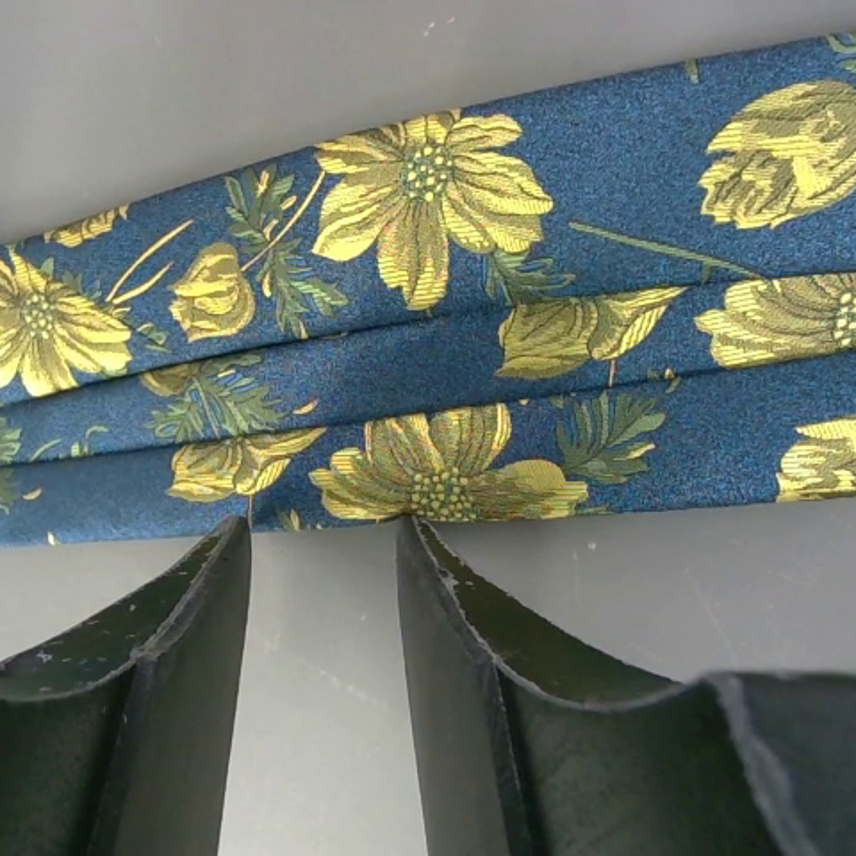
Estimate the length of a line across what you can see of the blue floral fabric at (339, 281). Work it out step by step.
Real span ≈ 7.4 cm
Edge pixels: (330, 142), (356, 521)
Span in the image = √((356 − 330)² + (521 − 142)²) = 380 px
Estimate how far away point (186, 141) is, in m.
0.148
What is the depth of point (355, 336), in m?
0.139
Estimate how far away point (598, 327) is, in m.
0.125
